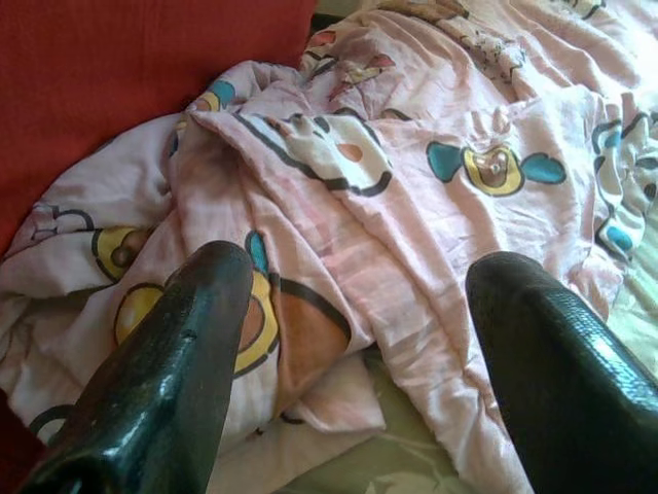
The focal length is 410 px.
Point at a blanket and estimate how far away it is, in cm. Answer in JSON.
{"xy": [428, 143], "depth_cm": 45.1}
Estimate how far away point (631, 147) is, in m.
0.473
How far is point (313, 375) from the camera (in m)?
0.292
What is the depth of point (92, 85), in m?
0.311
